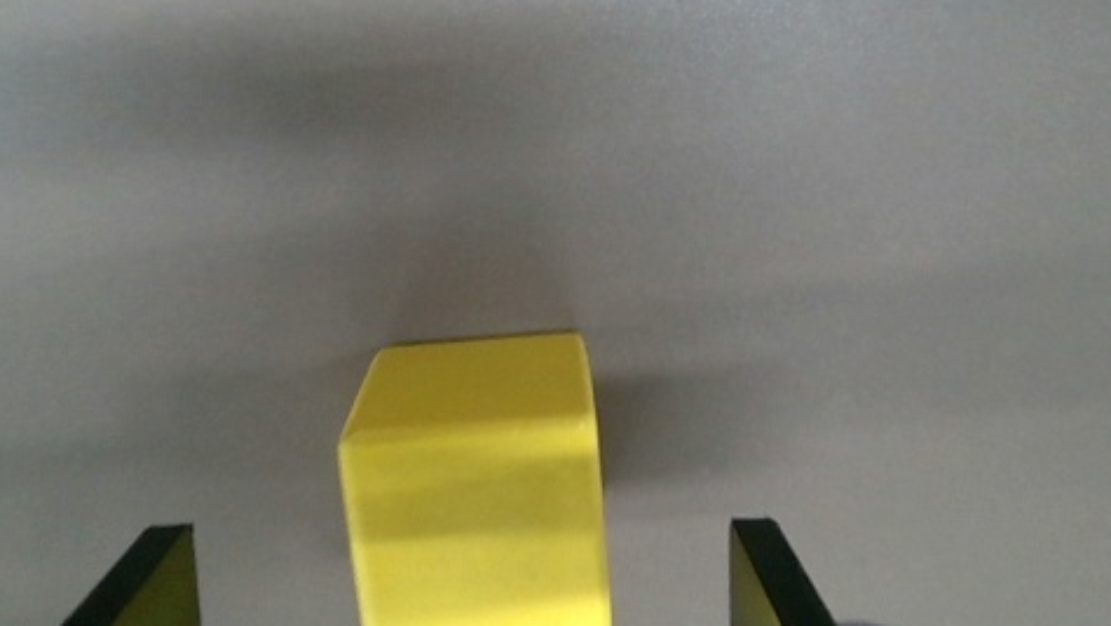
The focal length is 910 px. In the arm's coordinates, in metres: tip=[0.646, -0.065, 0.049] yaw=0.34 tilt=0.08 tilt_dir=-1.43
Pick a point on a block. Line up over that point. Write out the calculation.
Block: at (467, 439)
Going straight down, the gripper lands at: (467, 513)
Error right in the picture ~ 0.000 m
Error up in the picture ~ 0.015 m
Picture right, in the arm's axes = (cos(yaw), sin(yaw)) = (cos(0.34), sin(0.34)) = (0.943, 0.333)
Picture up, in the arm's axes = (-sin(yaw), cos(yaw)) = (-0.333, 0.943)
Move = error right * picture right + error up * picture up = 0.000 * (0.943, 0.333) + 0.015 * (-0.333, 0.943) = (-0.005, 0.014) m
New position = tip + move = (0.646, -0.065) + (-0.005, 0.014) = (0.641, -0.051) m
Distance to move = sqrt((-0.005)**2 + 0.014**2) = 0.015 m
Lined up before the move (within 0.02 m)? 0.015 < 0.02, so yes
